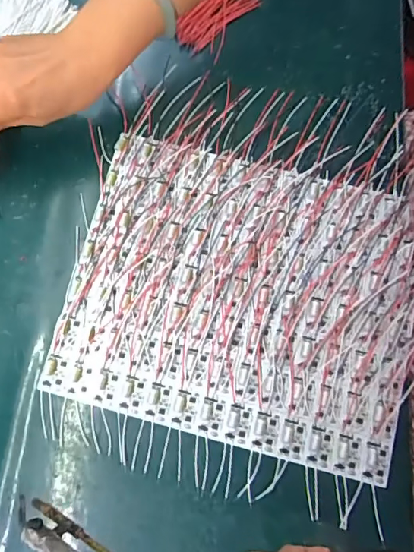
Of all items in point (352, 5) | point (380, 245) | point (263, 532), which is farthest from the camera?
point (352, 5)

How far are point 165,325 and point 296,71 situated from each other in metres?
0.274

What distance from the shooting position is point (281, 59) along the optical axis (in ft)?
1.499

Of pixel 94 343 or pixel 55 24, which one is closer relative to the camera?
pixel 94 343

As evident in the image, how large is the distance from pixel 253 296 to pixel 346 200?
12.0 centimetres

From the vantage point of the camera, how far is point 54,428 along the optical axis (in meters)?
0.375

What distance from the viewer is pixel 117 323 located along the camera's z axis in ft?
1.275

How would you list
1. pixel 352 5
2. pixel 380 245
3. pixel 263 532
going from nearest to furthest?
pixel 263 532, pixel 380 245, pixel 352 5

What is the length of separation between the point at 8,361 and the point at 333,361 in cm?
27.3

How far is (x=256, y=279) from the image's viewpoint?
15.85 inches

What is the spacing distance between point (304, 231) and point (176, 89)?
0.181 m

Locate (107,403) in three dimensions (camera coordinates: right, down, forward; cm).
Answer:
(-8.3, 10.6, 37.8)

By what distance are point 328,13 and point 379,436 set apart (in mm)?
398

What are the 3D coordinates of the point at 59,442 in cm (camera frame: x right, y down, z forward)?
(-12.2, 13.7, 37.3)

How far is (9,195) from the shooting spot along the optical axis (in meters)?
0.415

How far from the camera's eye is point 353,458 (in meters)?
0.377

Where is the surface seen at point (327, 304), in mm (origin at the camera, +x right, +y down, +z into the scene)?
(101, 25, 397)

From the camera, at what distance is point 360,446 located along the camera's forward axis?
1.242 feet

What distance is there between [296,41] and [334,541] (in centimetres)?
44.6

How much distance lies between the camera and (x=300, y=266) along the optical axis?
1.321 feet

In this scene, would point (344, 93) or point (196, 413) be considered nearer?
point (196, 413)

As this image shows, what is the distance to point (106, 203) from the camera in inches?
16.27

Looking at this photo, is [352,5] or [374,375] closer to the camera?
[374,375]
